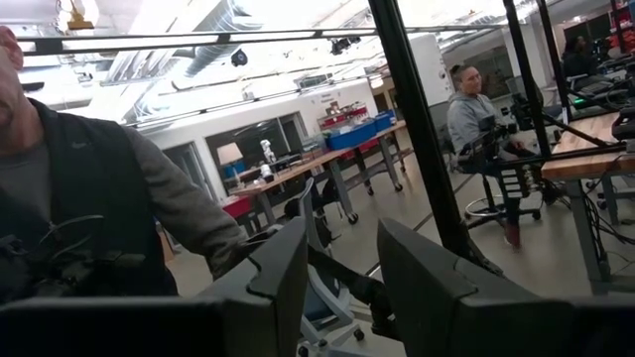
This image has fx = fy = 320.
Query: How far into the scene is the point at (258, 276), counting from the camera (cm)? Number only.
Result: 7
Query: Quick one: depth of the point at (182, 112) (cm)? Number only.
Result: 473
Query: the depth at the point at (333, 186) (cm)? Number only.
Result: 408
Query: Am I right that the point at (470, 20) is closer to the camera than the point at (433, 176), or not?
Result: no
